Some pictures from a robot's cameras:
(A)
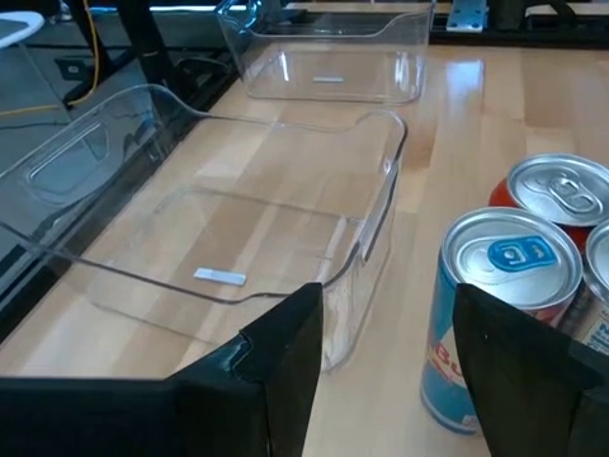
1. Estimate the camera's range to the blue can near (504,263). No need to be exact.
The estimated depth of the blue can near (504,263) from the camera is 6 in.
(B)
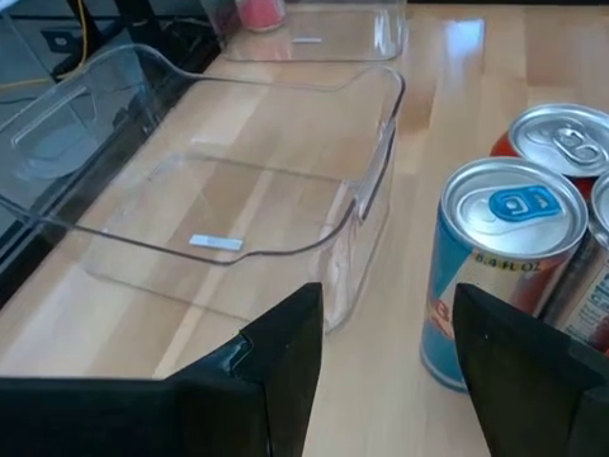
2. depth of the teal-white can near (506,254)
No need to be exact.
The teal-white can near (506,254) has a depth from the camera of 5 in.
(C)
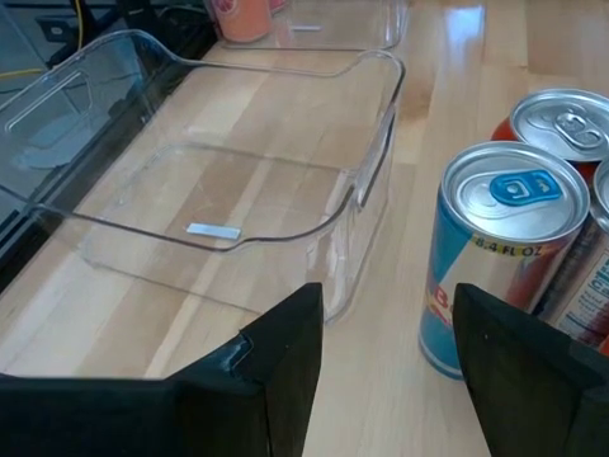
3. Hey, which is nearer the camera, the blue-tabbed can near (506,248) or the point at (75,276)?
In the comparison between the blue-tabbed can near (506,248) and the point at (75,276), the closer to the camera is the blue-tabbed can near (506,248).
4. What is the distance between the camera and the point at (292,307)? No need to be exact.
The point at (292,307) has a depth from the camera of 4 in.
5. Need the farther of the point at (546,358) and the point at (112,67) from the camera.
Checking the point at (546,358) against the point at (112,67), the farther from the camera turns out to be the point at (112,67).
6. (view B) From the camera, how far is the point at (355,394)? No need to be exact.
From where the picture was taken, the point at (355,394) is about 9 in away.
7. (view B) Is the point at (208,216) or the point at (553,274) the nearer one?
Of the point at (208,216) and the point at (553,274), nearest the camera position is the point at (553,274).
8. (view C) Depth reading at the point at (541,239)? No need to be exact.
The camera sees the point at (541,239) at a depth of 5 in.
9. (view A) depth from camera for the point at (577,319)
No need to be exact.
The camera is separated from the point at (577,319) by 6 in.
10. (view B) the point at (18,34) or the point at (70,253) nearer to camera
Of the point at (18,34) and the point at (70,253), nearest the camera position is the point at (70,253).
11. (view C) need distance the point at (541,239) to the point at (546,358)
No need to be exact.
Taking depth into account, the point at (541,239) and the point at (546,358) are 3 in apart.
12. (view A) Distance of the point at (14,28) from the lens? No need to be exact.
The point at (14,28) is at a depth of 63 in.
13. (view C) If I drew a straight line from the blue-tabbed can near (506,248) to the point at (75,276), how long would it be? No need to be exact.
Taking depth into account, the blue-tabbed can near (506,248) and the point at (75,276) are 12 in apart.
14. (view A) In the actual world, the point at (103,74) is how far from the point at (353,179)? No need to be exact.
The point at (103,74) and the point at (353,179) sit about 111 in from each other.
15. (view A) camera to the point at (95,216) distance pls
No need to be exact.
In camera coordinates, the point at (95,216) has a depth of 15 in.
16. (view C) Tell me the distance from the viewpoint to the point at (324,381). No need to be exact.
The range from the camera to the point at (324,381) is 10 in.
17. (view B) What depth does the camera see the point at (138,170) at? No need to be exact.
The point at (138,170) lies at roughly 16 in from the camera.
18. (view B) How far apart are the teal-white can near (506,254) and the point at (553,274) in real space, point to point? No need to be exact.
The actual distance between the teal-white can near (506,254) and the point at (553,274) is close to 1 in.
